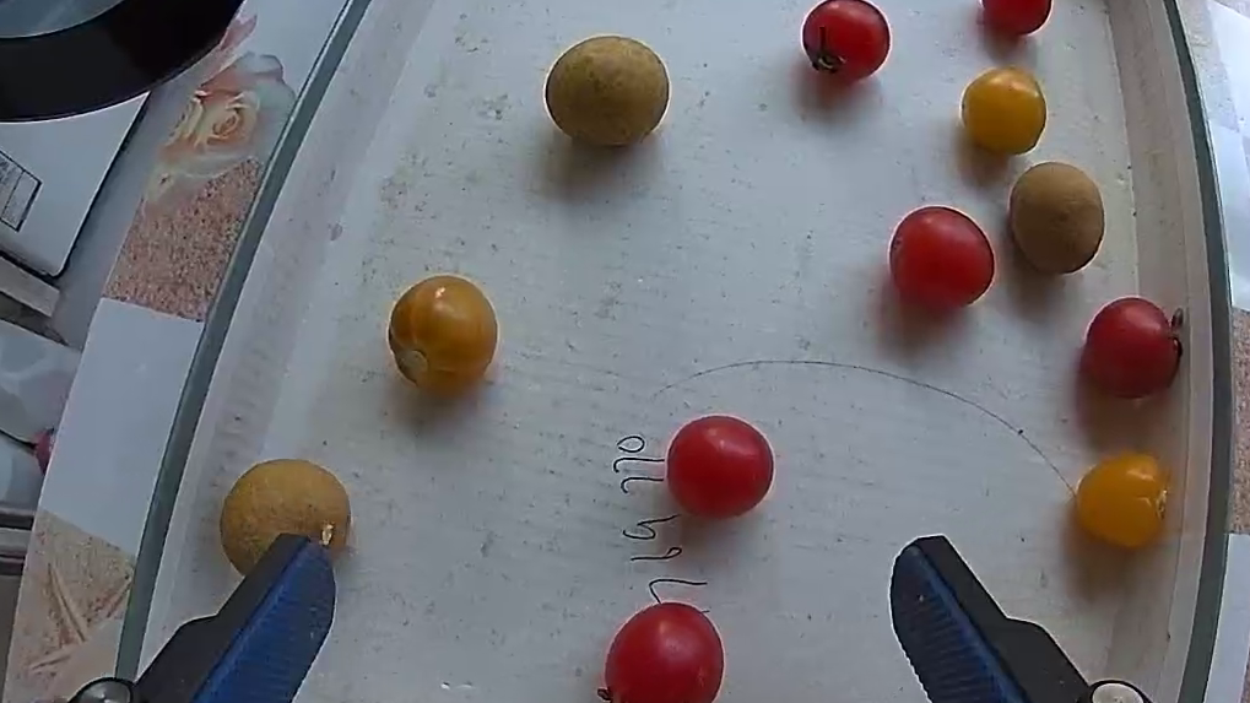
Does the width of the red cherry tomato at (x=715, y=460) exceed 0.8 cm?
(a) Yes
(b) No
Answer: a
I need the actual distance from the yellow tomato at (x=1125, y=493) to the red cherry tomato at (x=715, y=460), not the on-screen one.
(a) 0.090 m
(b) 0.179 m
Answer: a
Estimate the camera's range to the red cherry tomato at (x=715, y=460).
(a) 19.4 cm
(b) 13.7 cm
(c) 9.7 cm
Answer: b
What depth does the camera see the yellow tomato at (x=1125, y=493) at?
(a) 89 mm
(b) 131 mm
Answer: b
